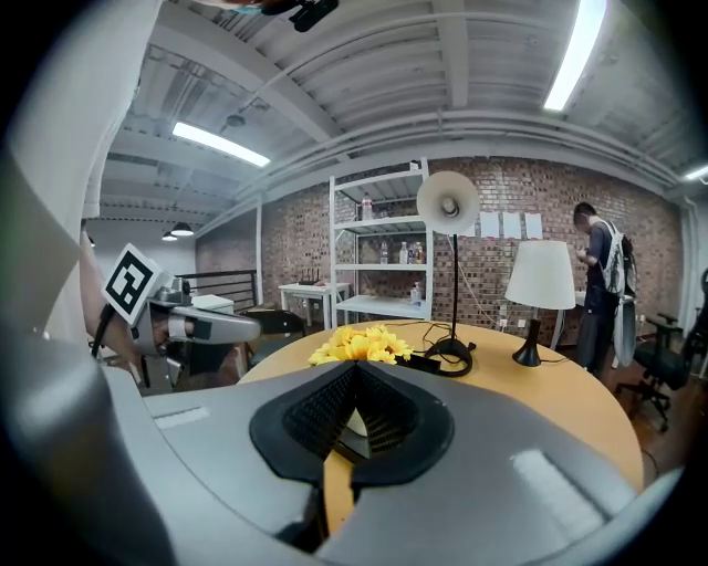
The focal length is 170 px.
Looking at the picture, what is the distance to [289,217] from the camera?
2.75 m

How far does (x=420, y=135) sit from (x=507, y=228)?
1.44 meters

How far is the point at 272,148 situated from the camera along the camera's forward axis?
214.0 centimetres

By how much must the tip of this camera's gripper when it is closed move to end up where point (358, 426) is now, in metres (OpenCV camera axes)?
(0.011, 0.187, 0.112)

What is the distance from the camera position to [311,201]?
2.52 m

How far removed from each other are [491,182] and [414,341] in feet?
6.85

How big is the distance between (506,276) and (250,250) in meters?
4.46

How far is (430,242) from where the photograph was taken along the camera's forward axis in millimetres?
1267

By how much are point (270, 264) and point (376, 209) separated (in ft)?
7.42

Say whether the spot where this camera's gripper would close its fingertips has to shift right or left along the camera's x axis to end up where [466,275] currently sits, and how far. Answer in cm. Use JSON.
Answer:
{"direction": "right", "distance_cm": 126.2}

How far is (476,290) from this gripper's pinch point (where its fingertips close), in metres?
2.08

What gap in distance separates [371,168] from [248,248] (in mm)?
3053

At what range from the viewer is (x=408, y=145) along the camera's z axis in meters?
1.82

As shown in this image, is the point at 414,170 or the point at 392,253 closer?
the point at 414,170

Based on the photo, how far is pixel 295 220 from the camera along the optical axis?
268.7cm

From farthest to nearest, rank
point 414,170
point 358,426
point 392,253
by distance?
point 392,253
point 414,170
point 358,426

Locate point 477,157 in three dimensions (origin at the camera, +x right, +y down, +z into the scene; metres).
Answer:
(1.457, -1.459, 1.482)

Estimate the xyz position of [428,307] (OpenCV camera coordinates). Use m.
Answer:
(0.602, 0.247, 1.314)

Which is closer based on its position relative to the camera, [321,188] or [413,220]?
[413,220]

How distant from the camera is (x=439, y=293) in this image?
1.85m

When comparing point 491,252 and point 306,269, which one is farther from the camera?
point 306,269

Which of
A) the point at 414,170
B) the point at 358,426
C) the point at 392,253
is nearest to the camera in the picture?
the point at 358,426

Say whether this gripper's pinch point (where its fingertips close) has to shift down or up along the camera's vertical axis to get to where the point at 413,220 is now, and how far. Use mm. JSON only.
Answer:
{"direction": "up", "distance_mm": 545}

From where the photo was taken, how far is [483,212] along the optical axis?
1549mm

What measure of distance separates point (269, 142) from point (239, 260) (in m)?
2.75

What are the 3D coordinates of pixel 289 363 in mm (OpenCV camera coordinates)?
(-202, 257, 452)

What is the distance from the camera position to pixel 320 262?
253.7 cm
